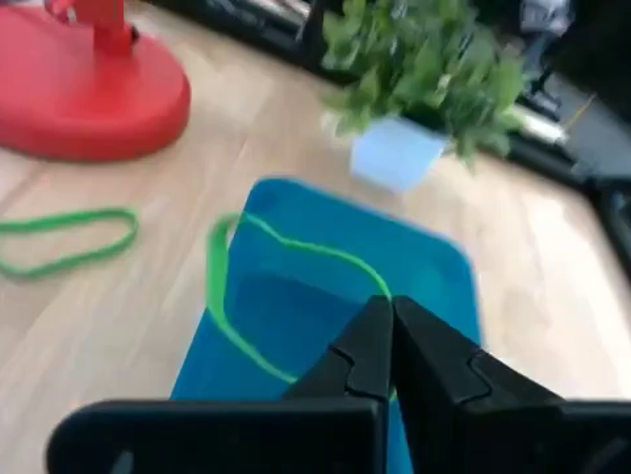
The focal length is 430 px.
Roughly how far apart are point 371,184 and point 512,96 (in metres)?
0.13

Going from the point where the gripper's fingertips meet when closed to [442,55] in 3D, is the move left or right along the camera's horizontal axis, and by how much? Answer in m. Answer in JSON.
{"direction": "right", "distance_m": 0.064}

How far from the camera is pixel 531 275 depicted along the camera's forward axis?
36.0cm

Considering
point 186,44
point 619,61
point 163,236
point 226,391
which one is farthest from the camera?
point 186,44

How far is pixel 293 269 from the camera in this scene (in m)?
0.26

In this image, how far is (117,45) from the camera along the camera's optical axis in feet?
1.00

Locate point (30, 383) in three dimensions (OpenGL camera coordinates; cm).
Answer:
(-12.0, -6.2, -18.8)

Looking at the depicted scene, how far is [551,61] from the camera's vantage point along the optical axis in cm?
14.2

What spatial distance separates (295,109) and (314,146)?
0.176 ft

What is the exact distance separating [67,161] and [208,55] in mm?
196

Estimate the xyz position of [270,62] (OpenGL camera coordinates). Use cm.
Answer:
(-4.7, 18.2, -44.9)

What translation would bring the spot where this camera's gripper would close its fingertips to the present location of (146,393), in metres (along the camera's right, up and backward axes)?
(-0.096, -0.052, -0.092)

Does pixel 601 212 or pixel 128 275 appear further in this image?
pixel 601 212

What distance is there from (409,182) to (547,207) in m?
0.21

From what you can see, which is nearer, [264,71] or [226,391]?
[226,391]

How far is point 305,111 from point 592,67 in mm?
299

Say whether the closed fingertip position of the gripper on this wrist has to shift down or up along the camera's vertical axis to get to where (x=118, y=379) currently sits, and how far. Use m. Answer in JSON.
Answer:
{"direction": "down", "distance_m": 0.046}

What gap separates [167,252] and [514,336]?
24.7cm

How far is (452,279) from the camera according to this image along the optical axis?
240 millimetres

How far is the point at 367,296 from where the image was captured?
269 mm

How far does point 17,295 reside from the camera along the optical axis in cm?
21.0

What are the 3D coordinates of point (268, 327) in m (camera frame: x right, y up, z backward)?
(-0.026, -0.051, -0.243)

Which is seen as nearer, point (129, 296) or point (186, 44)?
point (129, 296)

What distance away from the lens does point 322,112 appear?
0.42m

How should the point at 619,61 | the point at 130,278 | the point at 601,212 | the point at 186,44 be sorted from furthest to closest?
the point at 601,212
the point at 186,44
the point at 130,278
the point at 619,61

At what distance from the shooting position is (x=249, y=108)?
0.38m

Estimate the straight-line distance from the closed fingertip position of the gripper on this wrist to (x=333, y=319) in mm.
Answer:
155
